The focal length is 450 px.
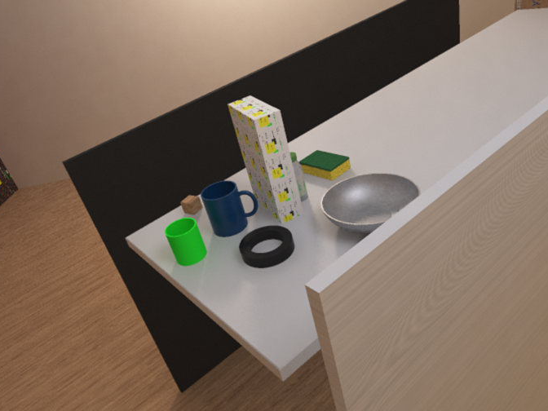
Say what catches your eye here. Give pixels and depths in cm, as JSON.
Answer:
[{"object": "mug", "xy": [186, 243], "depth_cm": 92.3}, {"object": "cube", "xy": [192, 205], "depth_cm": 112.2}, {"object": "box", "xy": [267, 156], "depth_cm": 92.5}]

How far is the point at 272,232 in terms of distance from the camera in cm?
95.5

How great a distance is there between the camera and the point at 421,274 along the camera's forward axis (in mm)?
544

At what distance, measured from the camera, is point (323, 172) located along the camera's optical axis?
1.13 m

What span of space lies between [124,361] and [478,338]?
166.9cm

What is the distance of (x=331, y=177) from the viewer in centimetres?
111.7

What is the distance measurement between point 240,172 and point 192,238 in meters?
0.40

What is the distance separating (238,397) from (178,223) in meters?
0.99

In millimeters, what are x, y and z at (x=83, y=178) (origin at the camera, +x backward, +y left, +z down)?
(-1276, 561, -81)

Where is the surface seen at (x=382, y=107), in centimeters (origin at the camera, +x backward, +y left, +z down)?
(-145.3, -34.2, -31.3)

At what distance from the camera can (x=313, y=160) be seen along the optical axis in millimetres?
1171

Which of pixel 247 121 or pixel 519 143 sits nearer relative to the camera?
pixel 519 143

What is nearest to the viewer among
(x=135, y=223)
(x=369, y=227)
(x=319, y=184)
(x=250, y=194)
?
(x=369, y=227)

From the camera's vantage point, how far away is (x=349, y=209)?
987mm

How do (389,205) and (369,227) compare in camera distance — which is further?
(389,205)

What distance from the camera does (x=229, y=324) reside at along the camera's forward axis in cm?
77.7

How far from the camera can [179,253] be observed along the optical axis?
3.069 ft

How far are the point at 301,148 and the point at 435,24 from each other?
1.25 meters
